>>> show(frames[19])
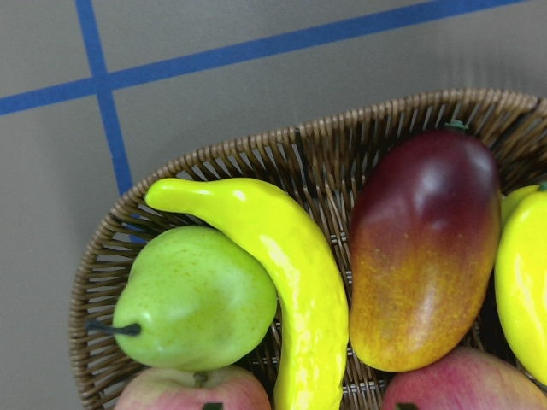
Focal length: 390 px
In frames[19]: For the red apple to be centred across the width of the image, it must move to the right.
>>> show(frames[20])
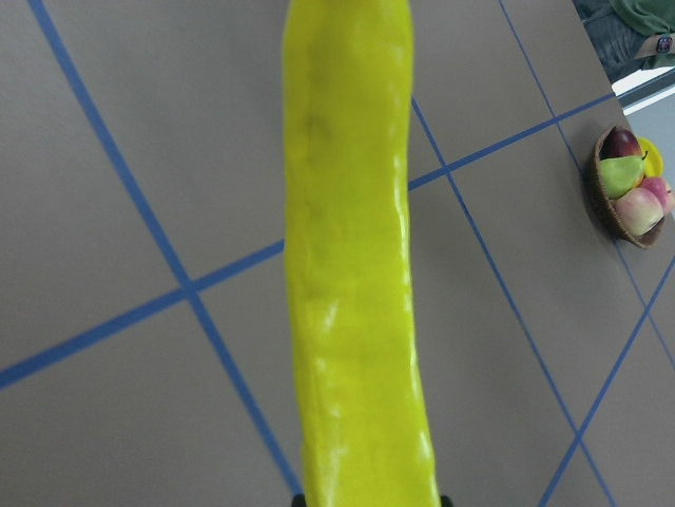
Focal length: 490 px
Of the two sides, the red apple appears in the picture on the right.
